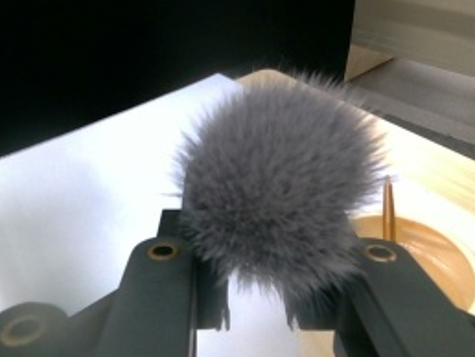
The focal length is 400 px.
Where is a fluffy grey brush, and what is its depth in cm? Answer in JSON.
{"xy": [280, 151], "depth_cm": 7.2}
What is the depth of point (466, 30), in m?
1.317
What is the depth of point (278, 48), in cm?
138.4
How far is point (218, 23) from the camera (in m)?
1.193
